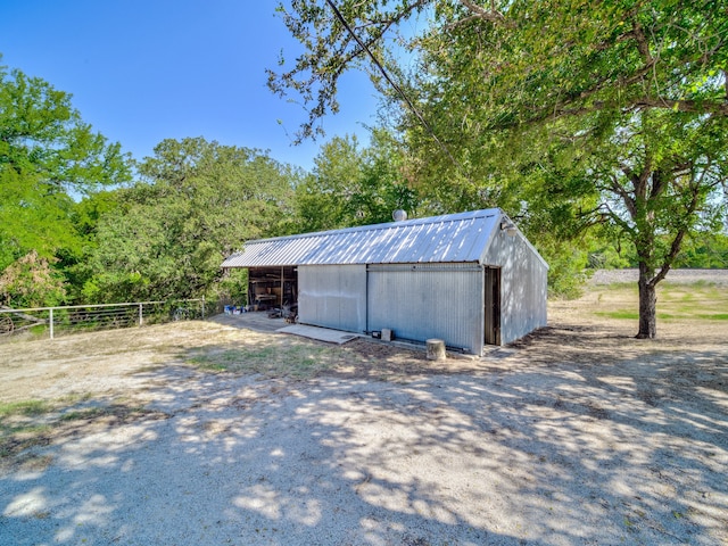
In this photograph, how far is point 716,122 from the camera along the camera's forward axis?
20.2 ft

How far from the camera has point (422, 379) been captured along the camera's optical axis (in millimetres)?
5859

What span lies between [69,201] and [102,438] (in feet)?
47.6

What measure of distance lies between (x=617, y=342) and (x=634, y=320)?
5740 millimetres

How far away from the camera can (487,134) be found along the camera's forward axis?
686 centimetres

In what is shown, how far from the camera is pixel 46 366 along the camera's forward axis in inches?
262

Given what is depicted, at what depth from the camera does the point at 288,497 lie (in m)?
2.68

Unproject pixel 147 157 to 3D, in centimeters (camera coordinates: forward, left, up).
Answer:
(2139, 1467, 782)

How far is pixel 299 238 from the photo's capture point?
13414 mm

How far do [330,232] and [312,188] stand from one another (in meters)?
9.39

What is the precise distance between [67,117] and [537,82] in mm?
17928

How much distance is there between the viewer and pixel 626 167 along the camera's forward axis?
914 cm

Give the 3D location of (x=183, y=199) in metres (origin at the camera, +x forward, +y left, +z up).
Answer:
(15.04, 8.58, 3.49)

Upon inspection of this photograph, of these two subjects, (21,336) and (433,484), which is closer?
(433,484)

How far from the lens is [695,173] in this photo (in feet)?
26.3

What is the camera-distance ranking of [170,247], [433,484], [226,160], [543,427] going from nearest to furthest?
[433,484], [543,427], [170,247], [226,160]

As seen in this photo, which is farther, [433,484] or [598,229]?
[598,229]

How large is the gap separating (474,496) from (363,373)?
144 inches

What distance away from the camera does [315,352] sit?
794 cm

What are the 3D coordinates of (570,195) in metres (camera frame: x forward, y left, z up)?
(9.56, -6.25, 2.36)

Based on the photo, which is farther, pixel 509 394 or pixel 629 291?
pixel 629 291

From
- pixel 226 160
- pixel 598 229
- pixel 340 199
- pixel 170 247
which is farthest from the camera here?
pixel 226 160

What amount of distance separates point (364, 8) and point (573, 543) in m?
6.13
